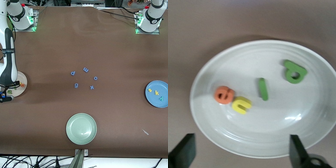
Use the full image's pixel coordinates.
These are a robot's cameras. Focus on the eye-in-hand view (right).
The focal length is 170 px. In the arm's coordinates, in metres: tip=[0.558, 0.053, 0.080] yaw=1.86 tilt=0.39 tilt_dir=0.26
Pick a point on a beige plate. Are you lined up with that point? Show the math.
Beige plate: pixel (314, 121)
Where the gripper would land: (247, 93)
Gap right in the picture ≈ 0.099 m
Gap up in the picture ≈ -0.045 m
Picture right, in the arm's axes = (cos(yaw), sin(yaw)) = (cos(1.86), sin(1.86)) = (-0.285, 0.958)
Picture up, in the arm's axes = (-sin(yaw), cos(yaw)) = (-0.958, -0.285)
Move = gap right * picture right + gap up * picture up = 0.099 * (-0.285, 0.958) + (-0.045) * (-0.958, -0.285) = (0.015, 0.108) m
Goal = tip + move = (0.558, 0.053) + (0.015, 0.108) = (0.573, 0.161) m
Distance to move = sqrt(0.015^2 + 0.108^2) = 0.109 m
Lined up (within 0.02 m)? 0.109 >= 0.02, so no
